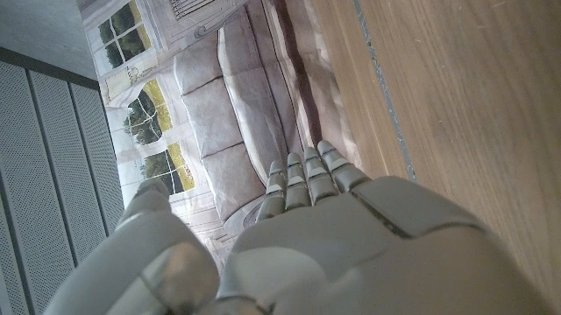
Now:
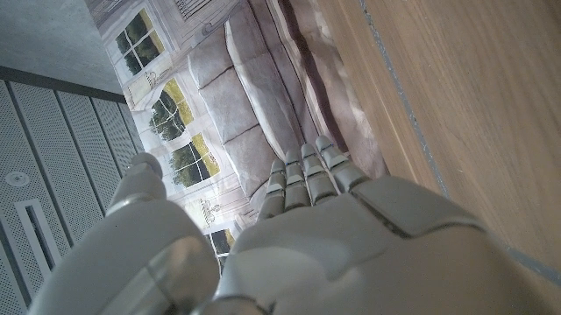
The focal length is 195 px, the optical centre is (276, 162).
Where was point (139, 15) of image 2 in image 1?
[128, 5]
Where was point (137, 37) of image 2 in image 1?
[122, 28]
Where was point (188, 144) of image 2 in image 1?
[163, 152]
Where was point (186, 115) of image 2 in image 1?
[164, 120]
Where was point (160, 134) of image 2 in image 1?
[135, 136]
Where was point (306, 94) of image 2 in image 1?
[297, 117]
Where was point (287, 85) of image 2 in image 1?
[279, 105]
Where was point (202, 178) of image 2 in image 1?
[174, 191]
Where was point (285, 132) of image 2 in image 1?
[271, 154]
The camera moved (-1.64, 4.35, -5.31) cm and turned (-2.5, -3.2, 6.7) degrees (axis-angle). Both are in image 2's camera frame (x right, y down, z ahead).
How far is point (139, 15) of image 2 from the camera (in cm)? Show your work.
Same point in image 1: (128, 5)
Lens distortion: small, but non-square pixels can throw off triangulation
Estimated depth ~ 75.7 cm
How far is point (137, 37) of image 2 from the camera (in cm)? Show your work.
Same point in image 1: (122, 28)
Lens distortion: small, but non-square pixels can throw off triangulation
Estimated depth ~ 77.2 cm
